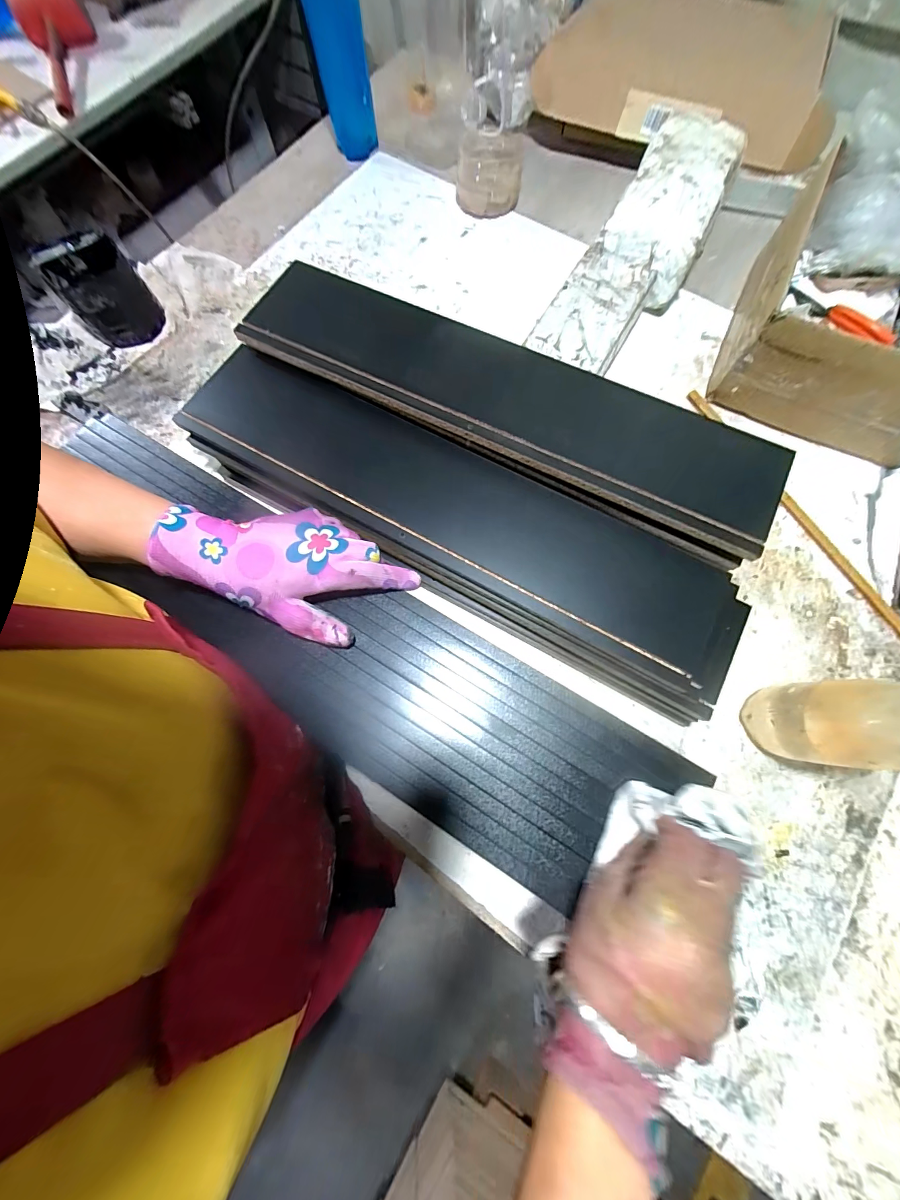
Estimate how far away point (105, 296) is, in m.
0.51
